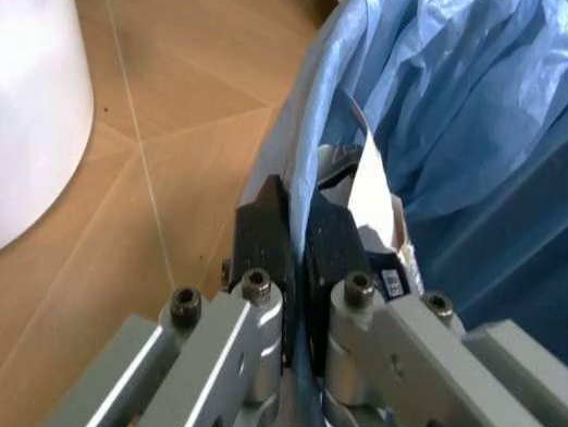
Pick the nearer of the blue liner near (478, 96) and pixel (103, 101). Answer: Of the blue liner near (478, 96) and pixel (103, 101), the lower depth value goes to the blue liner near (478, 96).
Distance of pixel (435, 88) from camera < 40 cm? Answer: Yes
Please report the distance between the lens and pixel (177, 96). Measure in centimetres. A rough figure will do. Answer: Pixel (177, 96) sits 51 cm from the camera.
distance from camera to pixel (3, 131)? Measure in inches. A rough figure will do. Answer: From where the picture was taken, pixel (3, 131) is about 11 in away.
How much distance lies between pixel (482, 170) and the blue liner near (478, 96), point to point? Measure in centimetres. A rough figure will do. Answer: Pixel (482, 170) and the blue liner near (478, 96) sit about 3 cm from each other.
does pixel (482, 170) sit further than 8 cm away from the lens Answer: Yes
